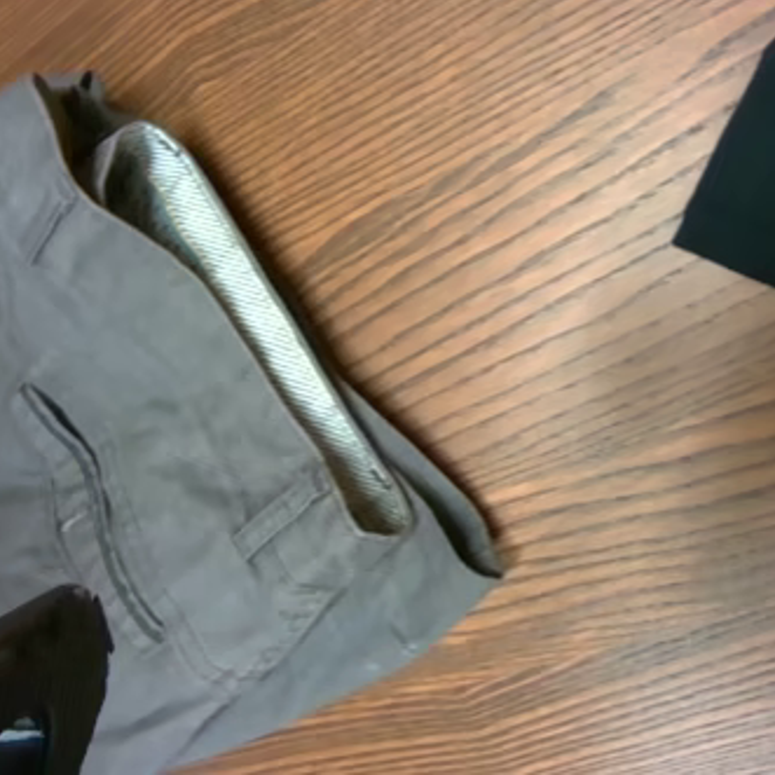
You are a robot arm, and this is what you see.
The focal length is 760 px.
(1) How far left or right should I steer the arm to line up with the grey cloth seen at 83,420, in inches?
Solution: Roughly 6.6 inches left.
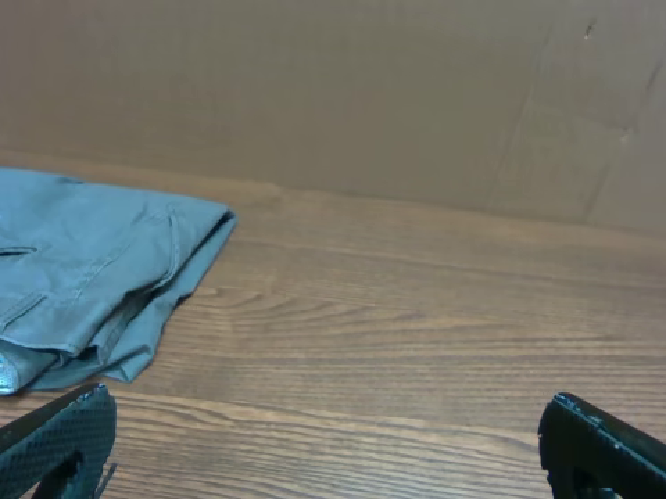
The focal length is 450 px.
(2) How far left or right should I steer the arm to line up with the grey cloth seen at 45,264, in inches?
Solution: Roughly 8.4 inches left.
